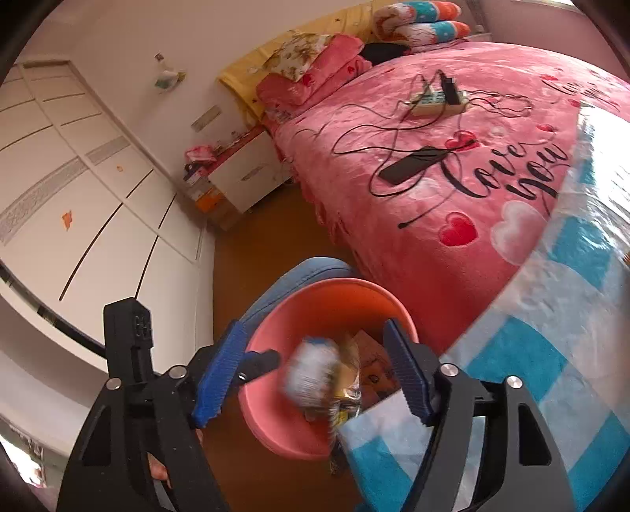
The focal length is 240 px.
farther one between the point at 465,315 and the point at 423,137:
The point at 423,137.
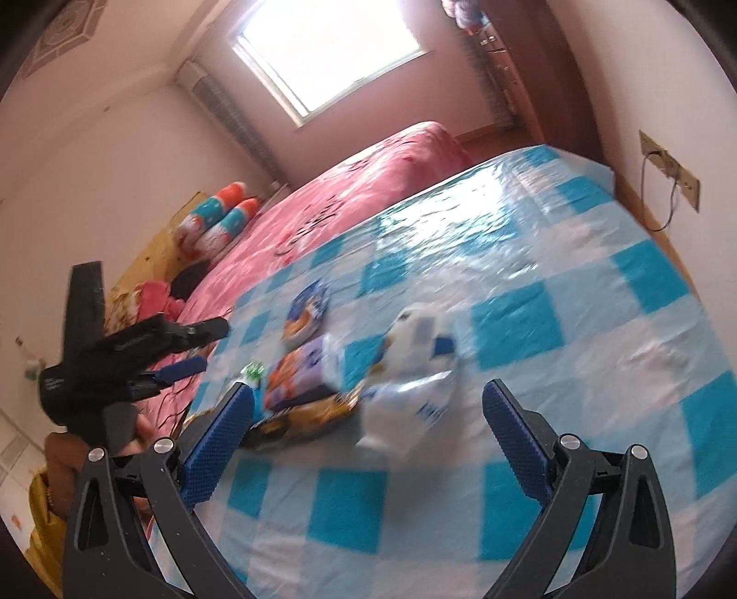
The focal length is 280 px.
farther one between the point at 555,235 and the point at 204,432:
The point at 555,235.
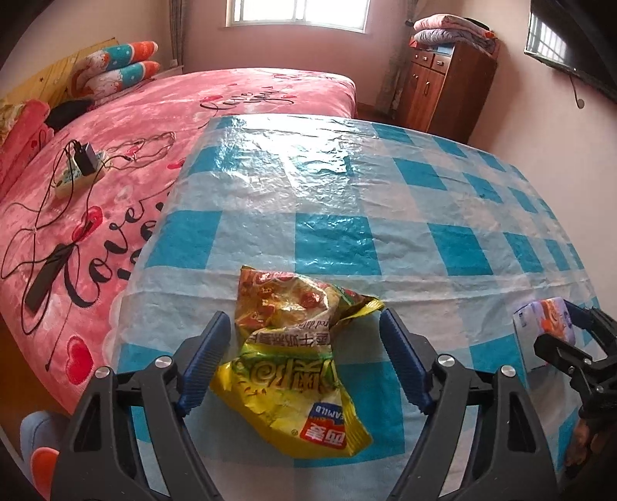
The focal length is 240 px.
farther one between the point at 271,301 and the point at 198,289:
The point at 198,289.
